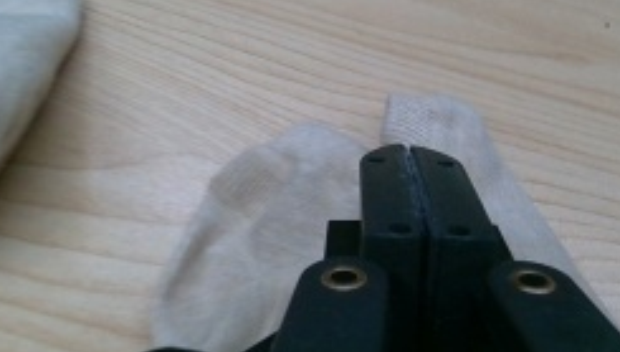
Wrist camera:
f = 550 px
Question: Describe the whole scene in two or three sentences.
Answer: A black two-fingered gripper reaches in from the bottom of the view over a light wood-grain surface. Pale greyish fabric that looks like a sock lies beneath and around its fingers, and more pale fabric is partly visible at the upper left.

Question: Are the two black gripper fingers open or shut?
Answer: The two fingers are shut, with their inner faces together.

Question: Estimate how far the surface at (449, 345) lies from the sock near (256, 224) in the physical scene. A rough figure will do. Use a full sentence.
Answer: The 3D distance between the sock near (256, 224) and the surface at (449, 345) comes to 8 cm.

Question: Of the surface at (449, 345) and the surface at (552, 160), which is a longer way from the camera? Use a full sentence.
Answer: In this photo, of the surface at (449, 345) and the surface at (552, 160), the more distant one is the surface at (552, 160).

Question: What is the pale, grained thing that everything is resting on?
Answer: A wood-grain tabletop or similar surface

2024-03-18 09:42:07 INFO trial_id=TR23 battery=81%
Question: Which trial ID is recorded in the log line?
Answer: TR23

